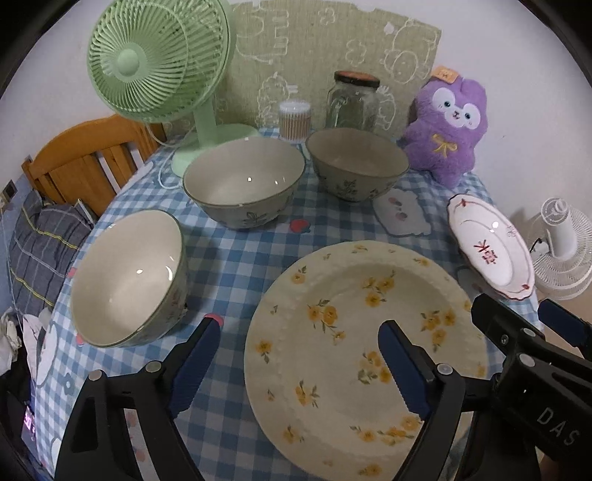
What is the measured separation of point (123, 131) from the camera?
1.191ft

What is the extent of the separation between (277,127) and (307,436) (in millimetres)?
490

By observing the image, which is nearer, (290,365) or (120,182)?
(290,365)

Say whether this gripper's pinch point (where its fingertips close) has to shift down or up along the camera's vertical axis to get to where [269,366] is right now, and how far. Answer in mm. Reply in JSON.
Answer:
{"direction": "down", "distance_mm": 40}

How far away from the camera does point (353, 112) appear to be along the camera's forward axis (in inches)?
11.34

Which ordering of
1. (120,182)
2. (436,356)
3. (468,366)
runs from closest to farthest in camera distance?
1. (468,366)
2. (436,356)
3. (120,182)

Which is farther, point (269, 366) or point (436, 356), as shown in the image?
point (436, 356)

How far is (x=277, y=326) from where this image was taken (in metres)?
0.161

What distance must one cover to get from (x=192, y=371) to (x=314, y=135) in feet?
0.912

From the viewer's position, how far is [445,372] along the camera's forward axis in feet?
0.209

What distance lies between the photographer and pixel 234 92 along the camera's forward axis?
1.147 ft

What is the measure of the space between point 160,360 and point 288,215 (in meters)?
0.214

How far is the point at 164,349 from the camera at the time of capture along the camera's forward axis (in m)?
0.173

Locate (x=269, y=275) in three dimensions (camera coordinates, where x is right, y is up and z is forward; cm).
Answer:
(-2.9, -1.7, 22.3)

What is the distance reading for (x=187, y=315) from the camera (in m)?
0.195

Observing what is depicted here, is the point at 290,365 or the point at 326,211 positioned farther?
the point at 326,211

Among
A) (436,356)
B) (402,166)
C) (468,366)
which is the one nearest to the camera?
(468,366)

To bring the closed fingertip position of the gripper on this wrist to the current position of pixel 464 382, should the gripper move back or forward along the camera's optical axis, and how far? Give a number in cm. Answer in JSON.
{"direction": "back", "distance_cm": 7.4}

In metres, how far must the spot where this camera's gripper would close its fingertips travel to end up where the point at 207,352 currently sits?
0.057

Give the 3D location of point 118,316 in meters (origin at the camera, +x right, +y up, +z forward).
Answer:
(-0.170, -0.055, 0.160)

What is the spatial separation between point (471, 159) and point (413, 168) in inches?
4.57

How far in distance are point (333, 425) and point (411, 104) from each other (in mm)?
503

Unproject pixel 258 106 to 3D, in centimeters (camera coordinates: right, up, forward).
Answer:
(-8.1, 30.3, 37.7)

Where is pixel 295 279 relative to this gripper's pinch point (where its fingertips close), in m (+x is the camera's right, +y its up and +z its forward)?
(-0.003, 0.017, 0.053)

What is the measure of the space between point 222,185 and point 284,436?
25.5 centimetres

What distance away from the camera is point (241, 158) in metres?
0.251

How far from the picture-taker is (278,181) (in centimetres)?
25.1
